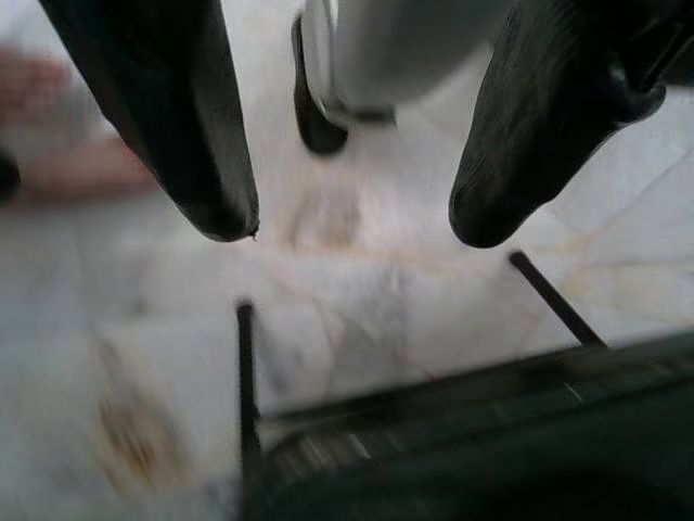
The spot at [163, 358] is at a depth of 630 millimeters.
From where the picture was taken, the spot at [592, 207] is about 690 millimeters away.
From where the picture was taken, the spot at [573, 202] is about 684 millimeters away.
